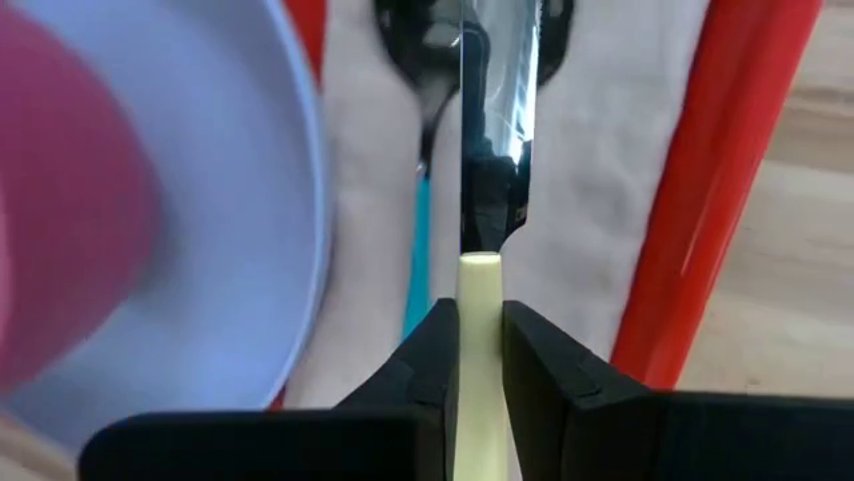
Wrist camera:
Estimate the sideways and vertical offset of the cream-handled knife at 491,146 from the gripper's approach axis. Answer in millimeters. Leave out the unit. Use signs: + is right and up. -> [4, 41]
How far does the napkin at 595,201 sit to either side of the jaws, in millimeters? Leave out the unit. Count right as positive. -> 43
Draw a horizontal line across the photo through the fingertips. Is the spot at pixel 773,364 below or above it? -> below
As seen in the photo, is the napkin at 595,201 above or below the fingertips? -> above
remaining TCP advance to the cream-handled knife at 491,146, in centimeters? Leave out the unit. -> 1.0
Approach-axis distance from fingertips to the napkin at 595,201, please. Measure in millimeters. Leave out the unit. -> 41
